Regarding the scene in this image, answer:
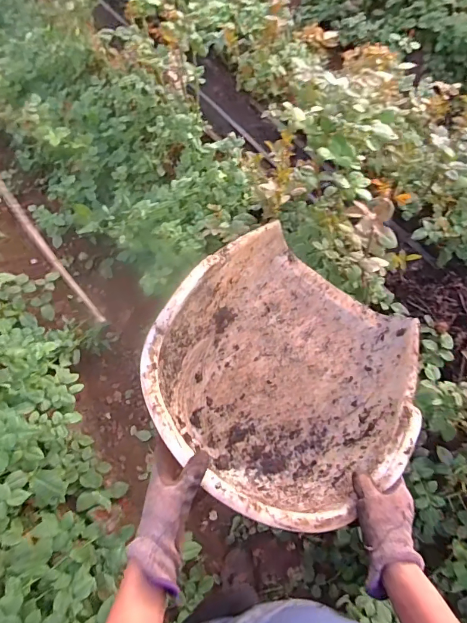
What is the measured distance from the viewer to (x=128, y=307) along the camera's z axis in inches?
61.86

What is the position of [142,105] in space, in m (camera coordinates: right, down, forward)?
(-0.353, -0.802, 1.573)

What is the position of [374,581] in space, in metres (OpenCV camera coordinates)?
(0.166, 0.318, 0.476)

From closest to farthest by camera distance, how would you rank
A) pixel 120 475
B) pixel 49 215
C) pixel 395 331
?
pixel 395 331
pixel 120 475
pixel 49 215

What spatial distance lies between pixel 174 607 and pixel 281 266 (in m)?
0.95

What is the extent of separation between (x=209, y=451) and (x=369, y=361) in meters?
0.32

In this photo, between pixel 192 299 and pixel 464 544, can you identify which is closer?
pixel 192 299

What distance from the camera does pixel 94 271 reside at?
5.652 ft

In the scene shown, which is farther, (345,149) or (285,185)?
(285,185)

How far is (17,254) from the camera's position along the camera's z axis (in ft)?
5.67

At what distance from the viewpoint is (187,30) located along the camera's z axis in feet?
4.18

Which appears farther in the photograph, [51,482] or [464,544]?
[51,482]

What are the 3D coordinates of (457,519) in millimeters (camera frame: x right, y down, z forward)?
(522, 484, 944)

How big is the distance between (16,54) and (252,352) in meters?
1.93

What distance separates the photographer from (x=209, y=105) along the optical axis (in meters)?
1.59

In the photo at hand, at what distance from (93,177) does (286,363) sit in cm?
126.7

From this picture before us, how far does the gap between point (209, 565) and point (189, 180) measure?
47.20 inches

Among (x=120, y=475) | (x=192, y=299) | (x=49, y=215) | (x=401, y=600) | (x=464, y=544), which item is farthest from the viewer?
(x=49, y=215)

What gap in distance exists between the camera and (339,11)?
82.39 inches

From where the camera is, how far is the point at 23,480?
1025 millimetres

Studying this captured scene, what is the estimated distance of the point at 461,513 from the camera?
0.94 metres

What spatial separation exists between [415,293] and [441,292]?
0.219ft

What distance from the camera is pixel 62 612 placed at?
0.83 metres
